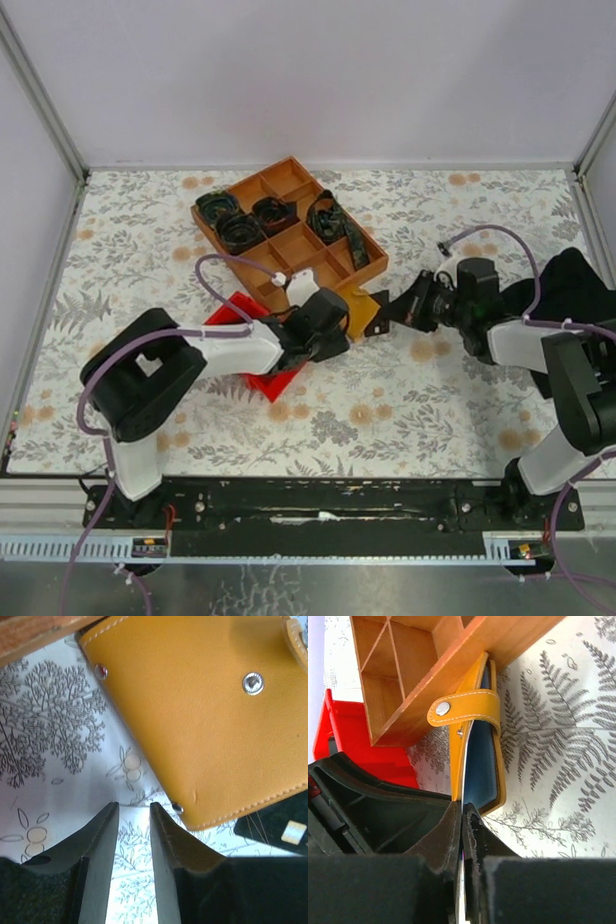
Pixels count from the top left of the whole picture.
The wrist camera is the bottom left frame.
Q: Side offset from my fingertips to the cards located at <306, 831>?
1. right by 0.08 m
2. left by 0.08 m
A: 1
